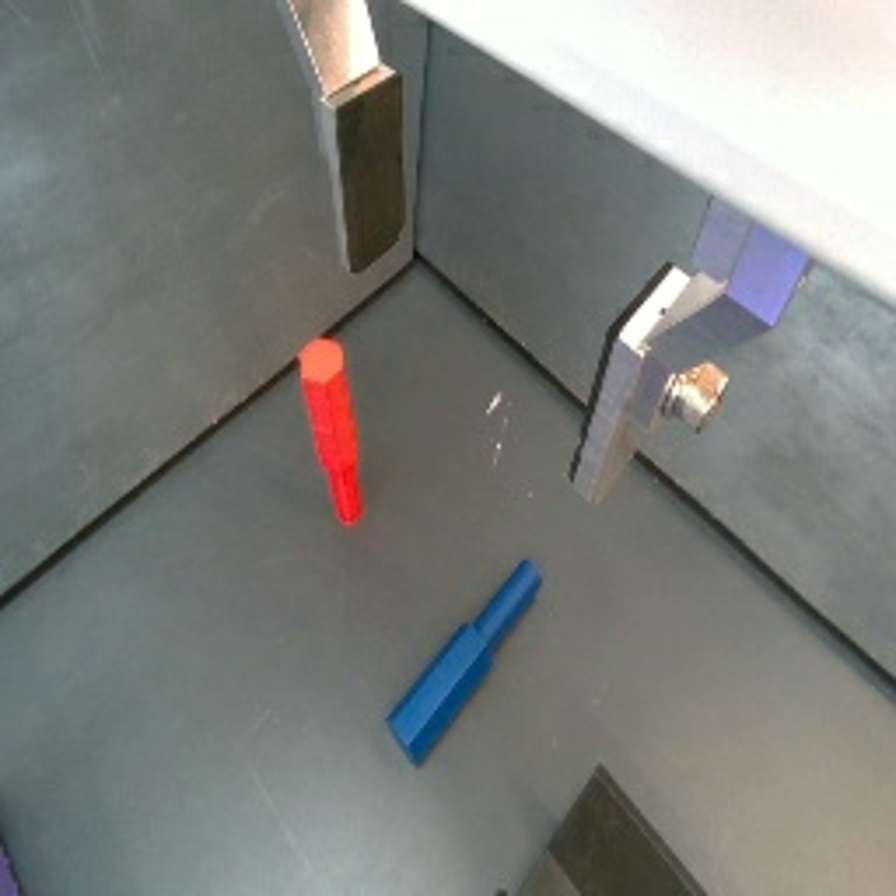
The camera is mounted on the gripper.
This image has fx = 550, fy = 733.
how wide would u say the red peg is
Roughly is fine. 2 centimeters
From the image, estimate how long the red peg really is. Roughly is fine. 10 centimeters
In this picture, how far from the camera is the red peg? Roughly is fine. 28 centimeters
